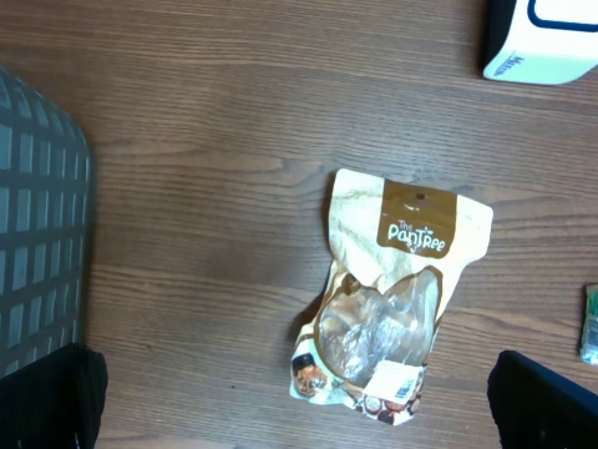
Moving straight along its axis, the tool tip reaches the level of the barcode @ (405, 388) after one hundred ninety-eight millimetres.
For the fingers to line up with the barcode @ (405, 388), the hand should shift one hundred four millimetres right.
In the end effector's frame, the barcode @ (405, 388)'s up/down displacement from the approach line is two hundred twenty-seven millimetres down.
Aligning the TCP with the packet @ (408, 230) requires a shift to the right.
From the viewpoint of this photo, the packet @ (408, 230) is three hundred fifty-two millimetres away.
